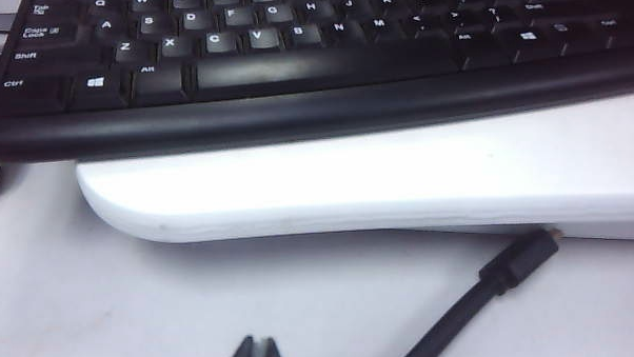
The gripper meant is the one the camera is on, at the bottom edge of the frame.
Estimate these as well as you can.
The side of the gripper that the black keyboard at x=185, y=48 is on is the left.
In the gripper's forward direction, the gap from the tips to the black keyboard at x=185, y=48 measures 13 cm.
